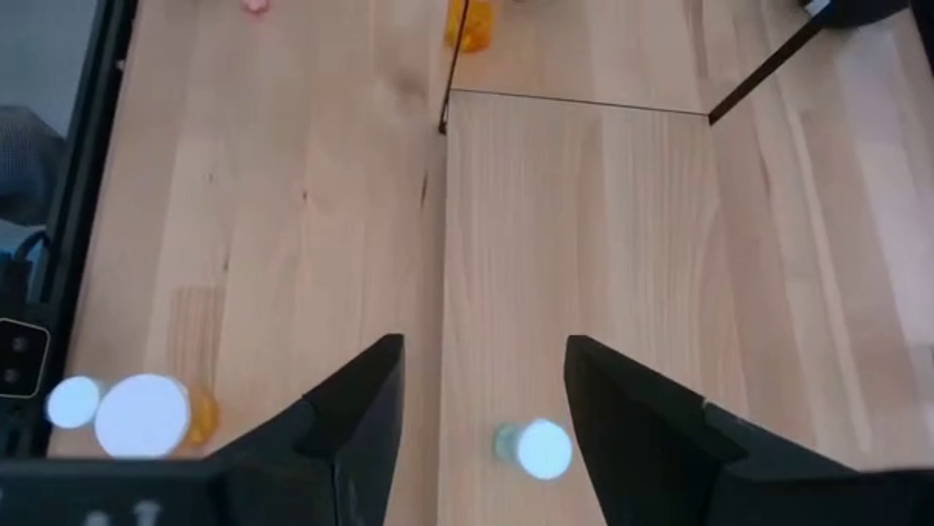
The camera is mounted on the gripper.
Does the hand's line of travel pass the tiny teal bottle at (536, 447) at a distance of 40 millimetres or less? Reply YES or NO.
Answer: NO
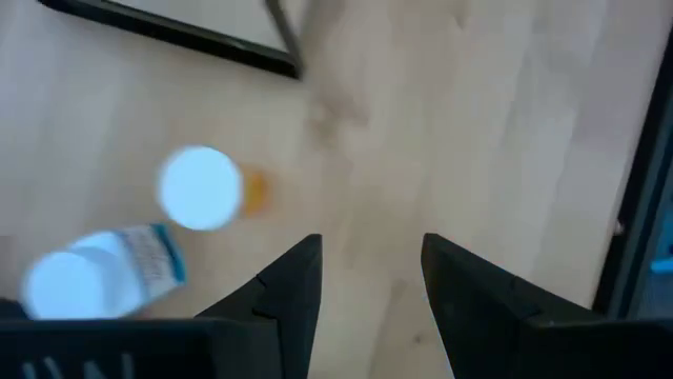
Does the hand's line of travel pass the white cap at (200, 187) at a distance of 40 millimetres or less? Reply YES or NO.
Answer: NO
